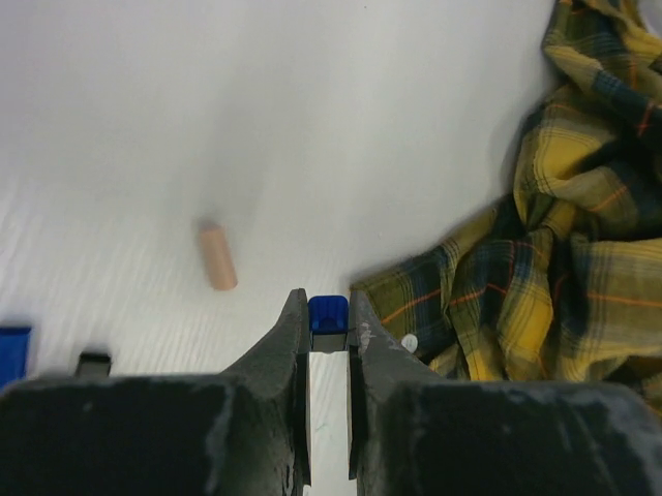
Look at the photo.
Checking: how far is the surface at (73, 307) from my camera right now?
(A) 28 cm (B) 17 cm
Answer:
B
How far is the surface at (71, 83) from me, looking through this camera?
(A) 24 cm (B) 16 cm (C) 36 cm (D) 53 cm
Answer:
B
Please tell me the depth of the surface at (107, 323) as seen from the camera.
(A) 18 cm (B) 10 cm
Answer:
A
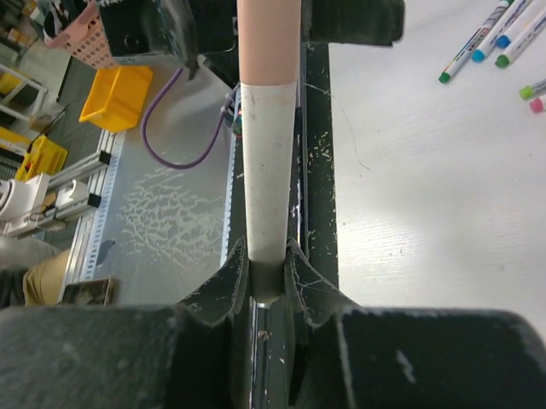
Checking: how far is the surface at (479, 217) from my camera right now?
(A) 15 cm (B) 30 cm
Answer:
B
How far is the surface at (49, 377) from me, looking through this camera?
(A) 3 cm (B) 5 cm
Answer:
A
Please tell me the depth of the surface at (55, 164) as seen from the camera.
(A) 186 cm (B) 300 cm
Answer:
B
